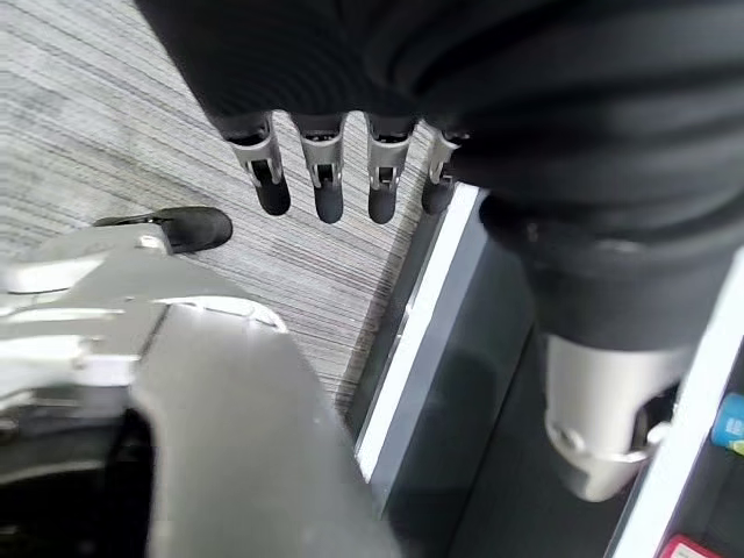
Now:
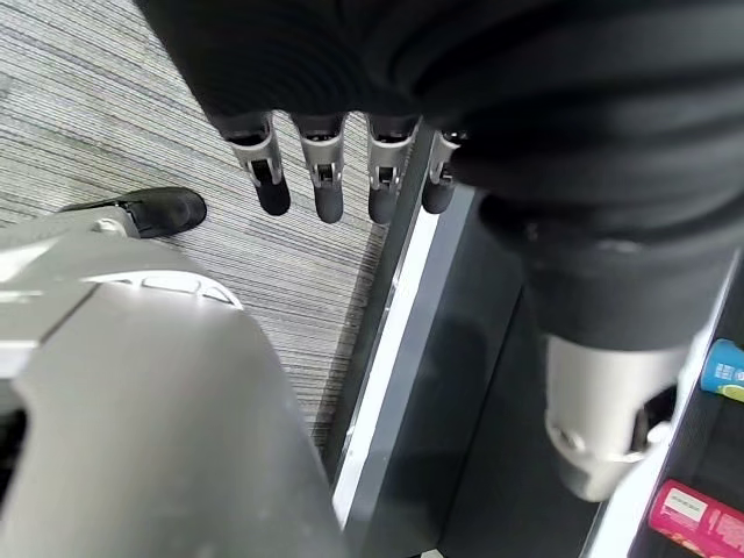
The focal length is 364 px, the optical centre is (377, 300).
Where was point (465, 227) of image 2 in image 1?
[480, 261]
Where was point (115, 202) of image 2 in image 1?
[149, 218]
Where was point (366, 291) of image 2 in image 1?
[378, 317]
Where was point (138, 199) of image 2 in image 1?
[171, 217]
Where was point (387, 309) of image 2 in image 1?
[399, 336]
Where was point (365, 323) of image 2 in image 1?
[375, 349]
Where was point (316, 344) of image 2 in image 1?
[326, 366]
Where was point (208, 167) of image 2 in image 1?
[238, 191]
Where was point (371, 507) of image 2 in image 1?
hidden
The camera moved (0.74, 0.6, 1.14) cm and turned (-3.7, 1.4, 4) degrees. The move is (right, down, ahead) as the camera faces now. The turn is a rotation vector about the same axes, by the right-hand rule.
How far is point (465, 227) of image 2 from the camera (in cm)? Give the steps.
In image 1: (480, 261)
Lens distortion: small
Without the rotation = (480, 261) rotated by (3.7, -1.4, -4) degrees = (468, 231)
Parallax in y = 231 - 227 = 4 px, too small to triangulate
Depth by eye ≈ 66.9 cm
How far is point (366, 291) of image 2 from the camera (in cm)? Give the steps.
In image 1: (378, 317)
Lens distortion: small
Without the rotation = (378, 317) rotated by (3.7, -1.4, -4) degrees = (369, 294)
Parallax in x = 369 - 366 = 3 px, too small to triangulate
Depth by eye ≈ 77.8 cm
